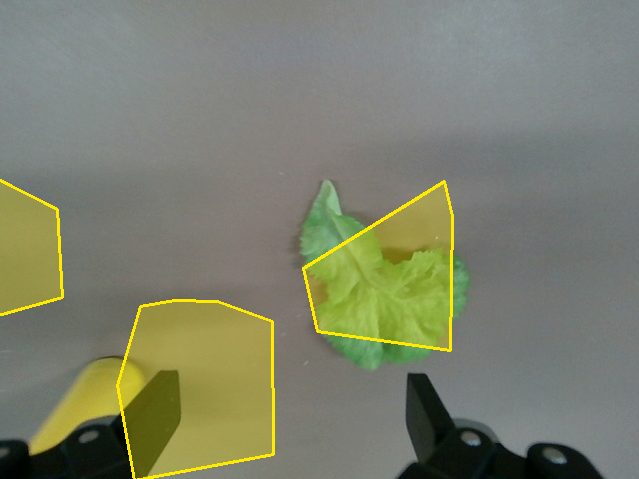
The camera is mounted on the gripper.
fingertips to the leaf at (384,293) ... 14.9 centimetres.
